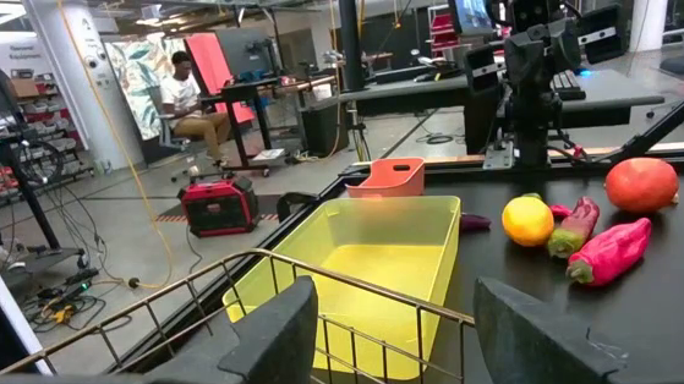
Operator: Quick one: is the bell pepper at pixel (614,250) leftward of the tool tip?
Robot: No.
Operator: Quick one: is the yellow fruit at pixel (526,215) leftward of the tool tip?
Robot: No.
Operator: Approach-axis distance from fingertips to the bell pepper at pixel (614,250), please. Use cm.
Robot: 26.7 cm.
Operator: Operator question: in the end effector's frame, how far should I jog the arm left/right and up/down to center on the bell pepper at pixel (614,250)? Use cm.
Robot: 24.5 cm right / 10.4 cm down.
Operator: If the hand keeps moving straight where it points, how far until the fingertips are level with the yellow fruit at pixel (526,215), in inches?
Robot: 13.4 in.
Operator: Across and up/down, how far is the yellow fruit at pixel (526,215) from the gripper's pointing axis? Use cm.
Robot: 18.2 cm right / 9.3 cm down.
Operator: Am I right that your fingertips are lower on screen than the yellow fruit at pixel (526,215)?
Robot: Yes.
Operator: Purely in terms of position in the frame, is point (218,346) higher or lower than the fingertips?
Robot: Lower.
